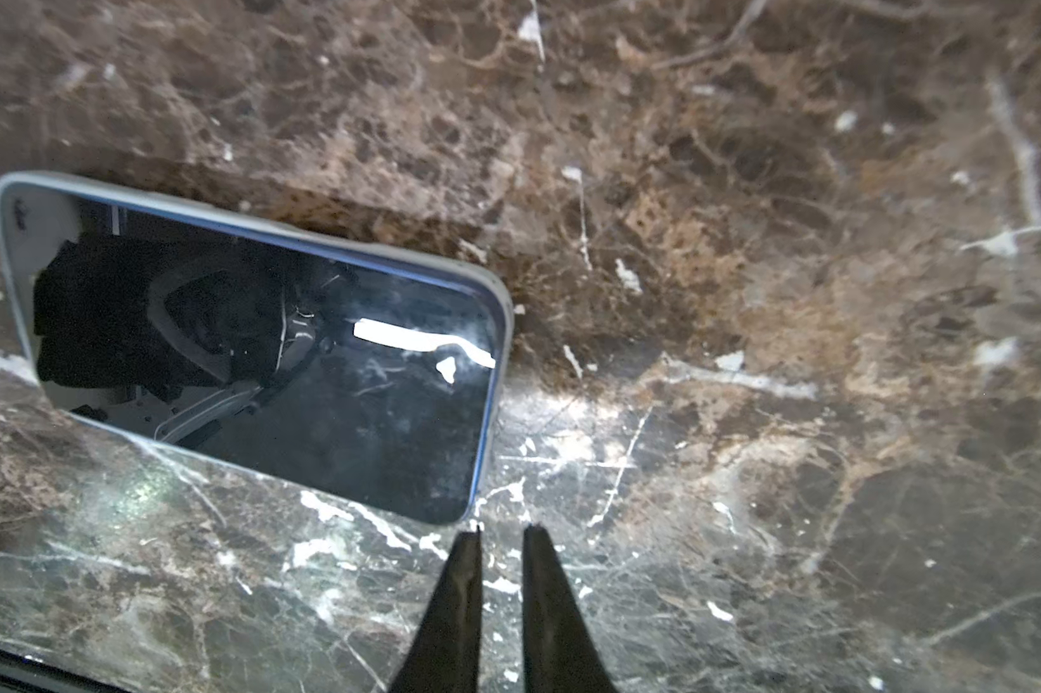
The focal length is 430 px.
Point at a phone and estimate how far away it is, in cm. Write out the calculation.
Location: (297, 353)
Edge pixels: (9, 293), (494, 403)
Span in the image = sqrt((494 - 9)^2 + (403 - 293)^2) = 497 px
Physical span ≈ 15.0 cm
Depth = focal length * physical span / span in the image = 430 * 15.0 / 497 = 13.0 cm
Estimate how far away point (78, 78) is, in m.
0.12
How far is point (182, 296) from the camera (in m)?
0.12
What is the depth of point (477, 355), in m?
0.11
